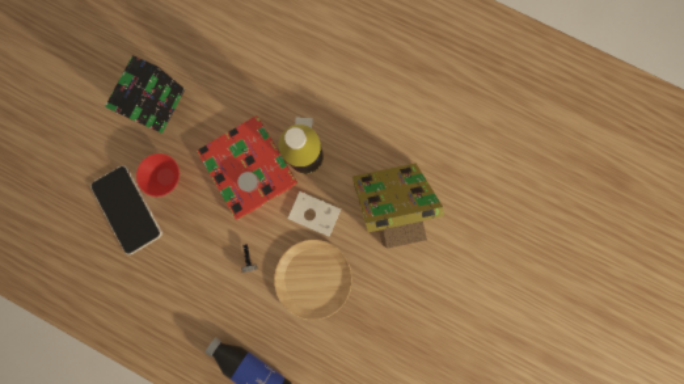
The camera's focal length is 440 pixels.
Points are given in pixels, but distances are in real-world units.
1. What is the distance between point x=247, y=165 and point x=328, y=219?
18.3 cm.
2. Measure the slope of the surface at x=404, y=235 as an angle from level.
0 deg.
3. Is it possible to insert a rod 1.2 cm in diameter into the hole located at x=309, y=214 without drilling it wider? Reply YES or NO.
YES.
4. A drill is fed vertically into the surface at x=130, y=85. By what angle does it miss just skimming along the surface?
90 deg.
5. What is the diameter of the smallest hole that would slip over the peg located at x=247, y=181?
3.5 cm.
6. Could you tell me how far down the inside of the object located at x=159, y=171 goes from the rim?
3.5 cm.
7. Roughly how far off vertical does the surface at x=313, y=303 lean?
87 deg.
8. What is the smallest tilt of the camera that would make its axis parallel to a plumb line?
3 deg.
